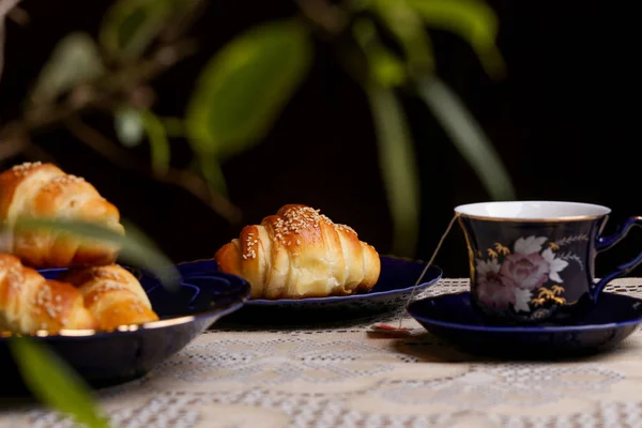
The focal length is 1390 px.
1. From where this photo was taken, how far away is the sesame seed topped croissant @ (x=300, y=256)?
Depth: 81.8 cm.
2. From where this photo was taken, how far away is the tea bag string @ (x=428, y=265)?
Depth: 82.8 cm.
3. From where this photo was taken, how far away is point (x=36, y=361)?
Depth: 36.6 cm.
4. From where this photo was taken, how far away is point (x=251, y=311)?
Depth: 78.5 cm.
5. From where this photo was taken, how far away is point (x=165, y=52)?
Depth: 37.9 cm.
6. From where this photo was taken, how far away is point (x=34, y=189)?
Depth: 70.6 cm.
